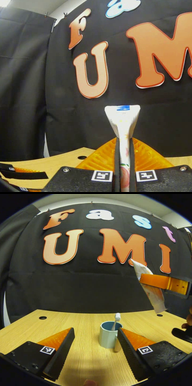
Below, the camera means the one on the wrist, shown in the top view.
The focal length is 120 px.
[INFO] the toothpaste at (123, 118) depth (from camera): 15 centimetres
[INFO] the toothpaste at (123, 118)–the surface at (64, 70) distance: 77 centimetres
[INFO] distant one of the surface at (62, 123), the surface at (149, 165): the surface at (62, 123)
[INFO] the surface at (135, 92) observed depth: 47 centimetres
[INFO] depth at the surface at (64, 70): 83 centimetres
[INFO] the surface at (24, 106) depth estimate: 77 centimetres
[INFO] farther from lens, the surface at (113, 22) or the surface at (31, 139): the surface at (31, 139)
